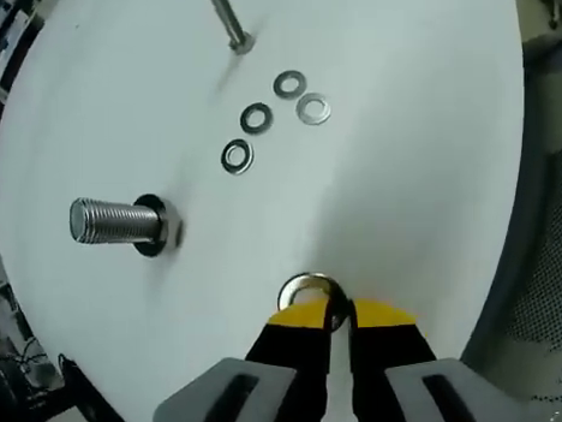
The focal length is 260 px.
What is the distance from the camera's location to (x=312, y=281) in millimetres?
128

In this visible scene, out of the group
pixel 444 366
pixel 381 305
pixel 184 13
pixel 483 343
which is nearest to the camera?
pixel 444 366

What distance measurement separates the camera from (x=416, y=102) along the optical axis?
121mm

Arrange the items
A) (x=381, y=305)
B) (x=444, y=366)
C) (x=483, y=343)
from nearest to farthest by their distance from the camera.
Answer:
(x=444, y=366) → (x=381, y=305) → (x=483, y=343)

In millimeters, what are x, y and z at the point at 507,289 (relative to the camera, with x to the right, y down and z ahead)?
(159, 64, 123)

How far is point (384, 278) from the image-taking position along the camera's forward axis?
12.1 centimetres

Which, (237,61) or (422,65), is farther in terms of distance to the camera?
(237,61)

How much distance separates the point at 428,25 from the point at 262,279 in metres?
0.199

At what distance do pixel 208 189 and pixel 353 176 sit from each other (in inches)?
3.29

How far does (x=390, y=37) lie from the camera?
125 mm

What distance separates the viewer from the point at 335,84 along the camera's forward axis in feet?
0.433

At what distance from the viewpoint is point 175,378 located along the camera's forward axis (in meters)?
0.151

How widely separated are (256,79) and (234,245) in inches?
3.94

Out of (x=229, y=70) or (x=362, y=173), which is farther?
(x=229, y=70)

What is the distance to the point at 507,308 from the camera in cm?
12.3

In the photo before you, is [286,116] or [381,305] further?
[286,116]

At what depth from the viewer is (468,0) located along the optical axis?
110 mm

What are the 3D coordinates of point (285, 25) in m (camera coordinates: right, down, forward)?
(-0.004, -0.126, 0.142)

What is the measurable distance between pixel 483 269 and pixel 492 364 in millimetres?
91

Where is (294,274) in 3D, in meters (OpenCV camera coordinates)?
(0.007, 0.034, 0.133)

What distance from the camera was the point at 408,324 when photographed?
78 mm

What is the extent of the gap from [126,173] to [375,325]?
0.183m
